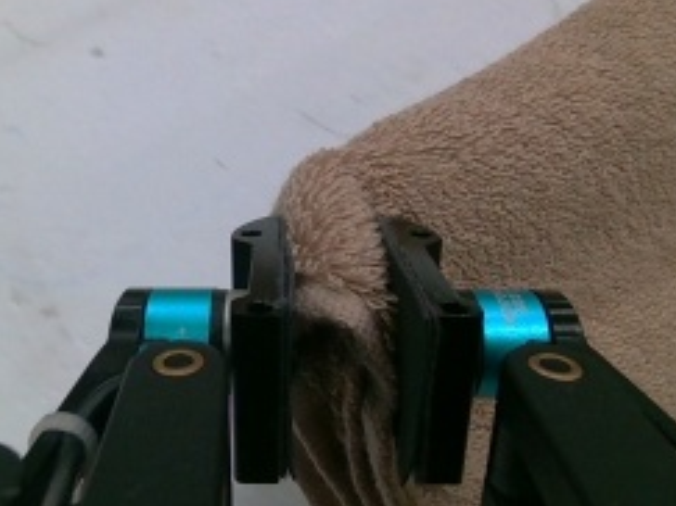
What's the distance to point (137, 182) from the camera position in inches? Roughly is fine. Don't use digits. Nine inches.
Which of the two, point (605, 31) or point (502, 501), is further from the camera? Point (605, 31).
what depth is point (641, 170) at
(Unit: inches) Roughly is fine. Don't use digits. Seven inches.
